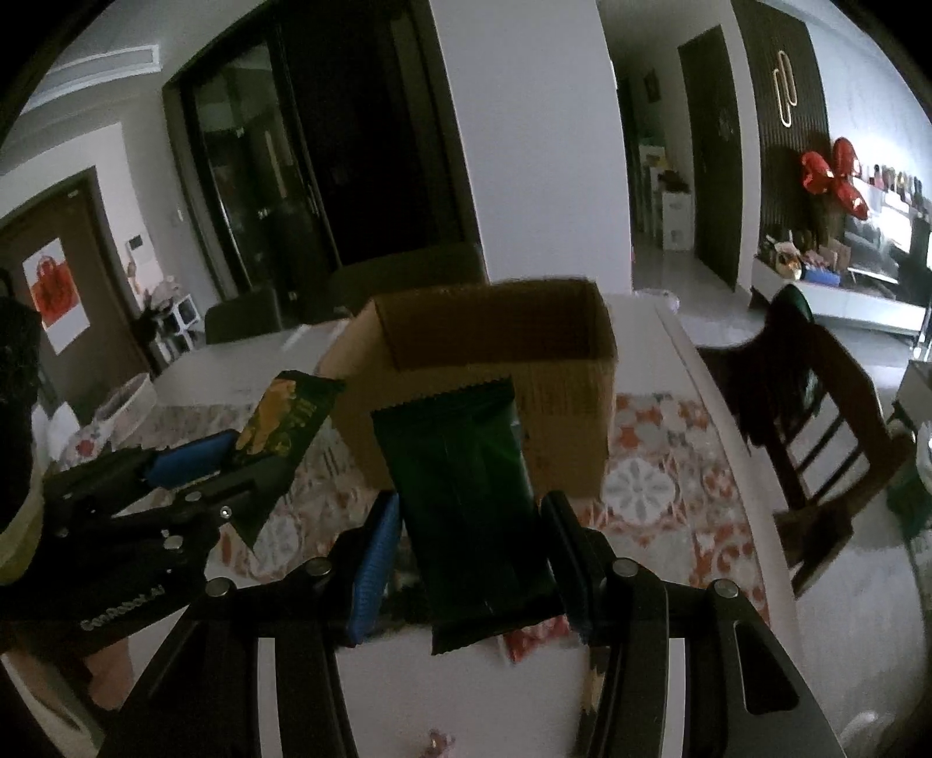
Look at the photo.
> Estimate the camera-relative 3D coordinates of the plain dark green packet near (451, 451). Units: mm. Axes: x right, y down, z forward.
(-6, 16, 115)
